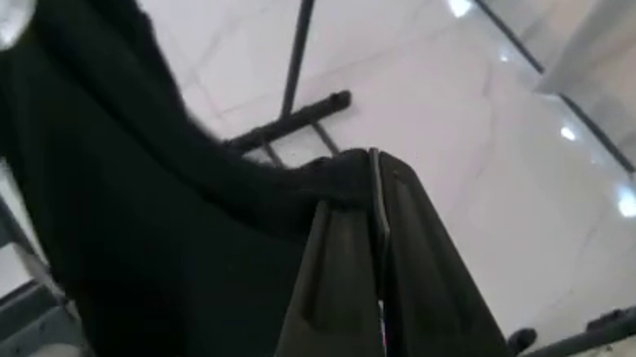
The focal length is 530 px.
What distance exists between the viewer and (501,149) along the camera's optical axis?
141.9 cm

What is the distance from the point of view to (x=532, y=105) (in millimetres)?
1507

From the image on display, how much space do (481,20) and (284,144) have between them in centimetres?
78.5

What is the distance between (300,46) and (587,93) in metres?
0.89

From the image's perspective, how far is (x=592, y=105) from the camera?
146.6 centimetres

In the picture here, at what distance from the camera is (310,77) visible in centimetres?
142.6

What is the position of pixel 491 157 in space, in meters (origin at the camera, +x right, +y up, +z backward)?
(0.461, 0.056, -1.399)

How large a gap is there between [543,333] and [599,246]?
298mm

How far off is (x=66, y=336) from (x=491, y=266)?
0.98m

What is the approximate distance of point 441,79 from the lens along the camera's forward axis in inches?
59.07

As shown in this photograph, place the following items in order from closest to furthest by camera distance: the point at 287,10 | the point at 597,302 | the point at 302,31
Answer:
the point at 302,31
the point at 597,302
the point at 287,10

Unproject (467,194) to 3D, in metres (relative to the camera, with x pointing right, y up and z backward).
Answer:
(0.378, -0.042, -1.335)

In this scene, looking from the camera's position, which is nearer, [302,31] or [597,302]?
[302,31]

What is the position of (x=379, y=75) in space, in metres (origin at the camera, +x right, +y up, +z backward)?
(0.170, 0.284, -1.469)

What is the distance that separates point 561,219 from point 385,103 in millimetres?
546

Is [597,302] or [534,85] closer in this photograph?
[597,302]

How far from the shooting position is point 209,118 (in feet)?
4.28

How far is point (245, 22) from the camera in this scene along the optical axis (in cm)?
146.9

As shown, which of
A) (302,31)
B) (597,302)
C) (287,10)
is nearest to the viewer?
(302,31)

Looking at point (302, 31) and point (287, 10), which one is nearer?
point (302, 31)

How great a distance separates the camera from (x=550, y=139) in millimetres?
1461

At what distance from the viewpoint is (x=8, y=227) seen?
57.9 centimetres

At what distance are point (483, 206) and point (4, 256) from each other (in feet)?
3.52
